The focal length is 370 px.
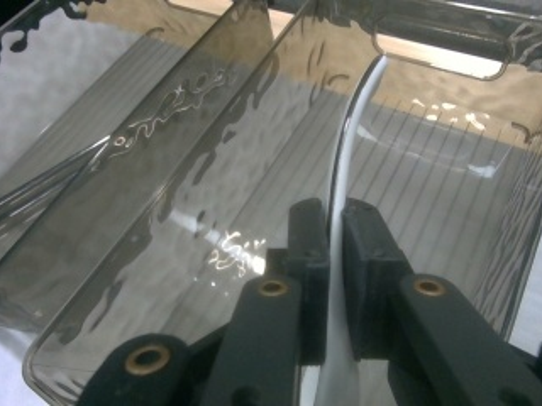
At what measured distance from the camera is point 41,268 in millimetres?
190

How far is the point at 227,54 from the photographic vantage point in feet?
0.81

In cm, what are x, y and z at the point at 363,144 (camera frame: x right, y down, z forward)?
(6.5, -4.1, 25.2)

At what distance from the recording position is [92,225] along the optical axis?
0.21m

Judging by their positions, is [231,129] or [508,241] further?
[231,129]

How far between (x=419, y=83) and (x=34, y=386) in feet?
0.87

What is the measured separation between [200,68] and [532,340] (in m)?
0.24

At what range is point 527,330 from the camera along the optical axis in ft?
0.59

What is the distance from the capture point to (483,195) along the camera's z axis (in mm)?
218

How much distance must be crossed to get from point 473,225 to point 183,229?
16.7 cm

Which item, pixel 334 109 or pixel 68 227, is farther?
pixel 334 109

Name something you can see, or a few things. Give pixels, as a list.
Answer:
- white plastic spoon (354, 127)

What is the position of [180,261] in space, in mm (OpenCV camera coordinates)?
(-50, 33, 211)

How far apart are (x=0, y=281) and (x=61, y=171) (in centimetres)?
14.1

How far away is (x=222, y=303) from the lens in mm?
220

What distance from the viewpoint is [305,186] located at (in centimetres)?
24.6

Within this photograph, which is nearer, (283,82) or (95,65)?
(283,82)

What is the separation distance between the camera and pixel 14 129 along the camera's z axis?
302mm
